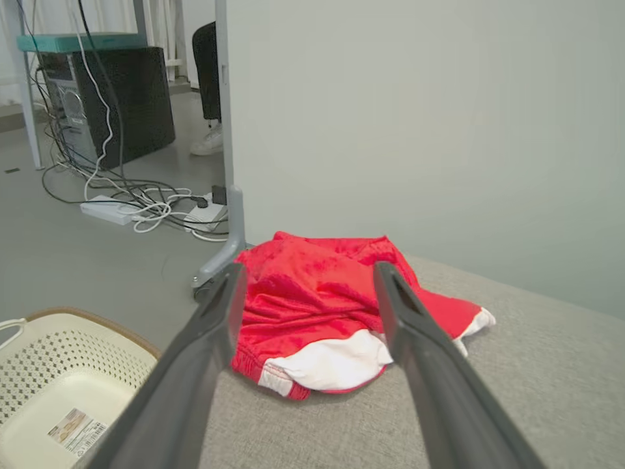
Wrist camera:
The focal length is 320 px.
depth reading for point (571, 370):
0.25 m.
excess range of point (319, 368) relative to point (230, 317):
0.13 m.
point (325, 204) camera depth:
0.77 m.
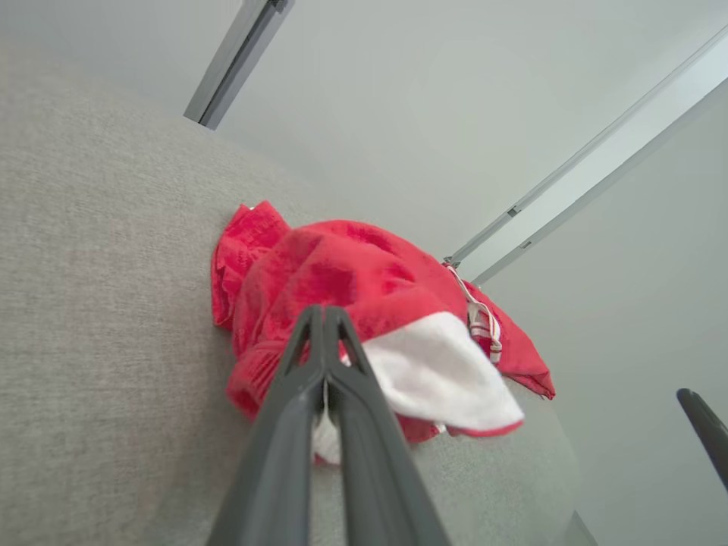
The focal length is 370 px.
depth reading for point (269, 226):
0.26 m.
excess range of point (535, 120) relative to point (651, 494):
0.23 m.
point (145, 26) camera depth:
0.53 m.
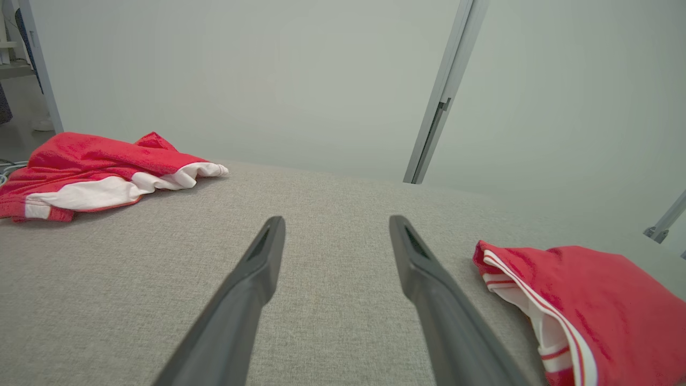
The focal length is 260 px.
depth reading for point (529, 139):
0.80 m.
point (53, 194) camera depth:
0.24 m.
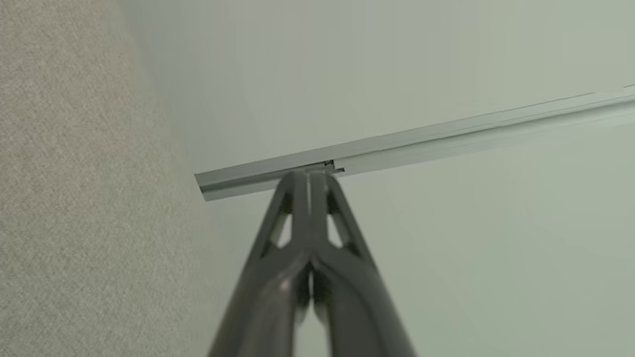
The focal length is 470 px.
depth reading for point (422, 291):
1.03 m.
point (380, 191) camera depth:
0.90 m.
